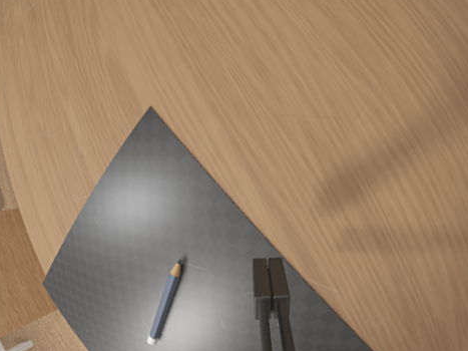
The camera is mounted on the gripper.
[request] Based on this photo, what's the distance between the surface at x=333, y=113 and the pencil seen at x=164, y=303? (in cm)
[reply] 18.9 cm
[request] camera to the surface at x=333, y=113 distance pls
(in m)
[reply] 0.165 m
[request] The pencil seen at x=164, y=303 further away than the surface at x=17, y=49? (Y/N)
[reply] N
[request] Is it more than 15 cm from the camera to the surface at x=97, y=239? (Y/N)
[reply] Y
